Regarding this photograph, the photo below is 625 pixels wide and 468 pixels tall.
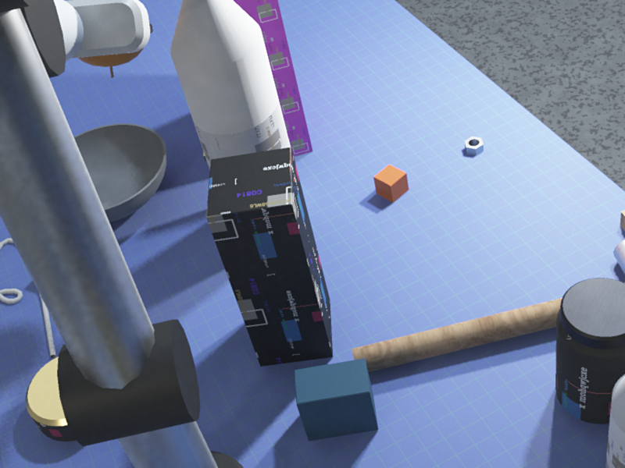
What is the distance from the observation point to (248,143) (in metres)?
0.902

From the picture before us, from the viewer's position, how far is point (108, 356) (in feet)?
1.920

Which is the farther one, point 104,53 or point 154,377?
point 104,53

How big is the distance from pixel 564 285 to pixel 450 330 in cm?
13.1

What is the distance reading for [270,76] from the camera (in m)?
0.891

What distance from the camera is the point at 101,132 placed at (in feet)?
3.676

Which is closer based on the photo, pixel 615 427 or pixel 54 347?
pixel 615 427

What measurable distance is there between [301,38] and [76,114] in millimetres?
323

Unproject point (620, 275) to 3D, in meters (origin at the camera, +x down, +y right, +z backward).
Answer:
(0.040, 0.295, -0.882)

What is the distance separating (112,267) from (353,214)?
0.476 meters

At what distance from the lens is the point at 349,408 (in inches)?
30.82

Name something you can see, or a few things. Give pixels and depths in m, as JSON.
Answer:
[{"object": "cube", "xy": [391, 183], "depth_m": 0.992}, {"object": "jar", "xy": [590, 348], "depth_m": 0.708}]

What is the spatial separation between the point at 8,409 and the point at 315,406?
325 mm

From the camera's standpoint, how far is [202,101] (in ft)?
2.848

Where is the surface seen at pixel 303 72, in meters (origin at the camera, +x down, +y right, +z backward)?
(-0.213, -0.012, -1.212)

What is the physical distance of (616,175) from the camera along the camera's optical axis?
208.1cm

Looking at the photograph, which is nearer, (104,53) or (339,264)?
(104,53)

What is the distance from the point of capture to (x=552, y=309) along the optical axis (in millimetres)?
837
